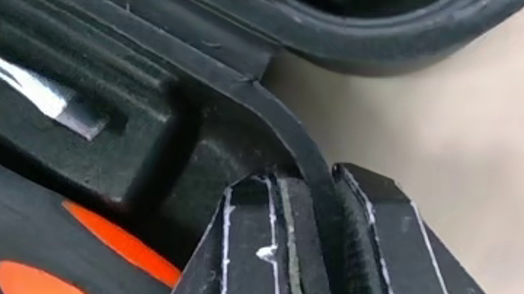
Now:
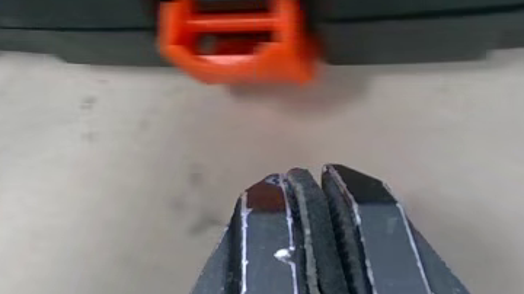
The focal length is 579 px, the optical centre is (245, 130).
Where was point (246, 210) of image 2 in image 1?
on the gripper
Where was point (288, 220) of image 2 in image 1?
on the gripper
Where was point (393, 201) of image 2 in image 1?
on the gripper
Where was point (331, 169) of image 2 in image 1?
on the gripper
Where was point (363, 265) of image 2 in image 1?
on the gripper
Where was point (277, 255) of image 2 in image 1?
on the gripper
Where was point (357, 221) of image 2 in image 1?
on the gripper
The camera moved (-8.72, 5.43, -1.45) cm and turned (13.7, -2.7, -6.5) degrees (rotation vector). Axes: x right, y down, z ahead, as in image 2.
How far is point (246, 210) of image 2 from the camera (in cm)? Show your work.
Same point in image 1: it moves with the camera, so can't triangulate
Estimated depth ≈ 7.6 cm
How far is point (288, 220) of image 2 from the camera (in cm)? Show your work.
Same point in image 1: it moves with the camera, so can't triangulate
Estimated depth ≈ 7.4 cm
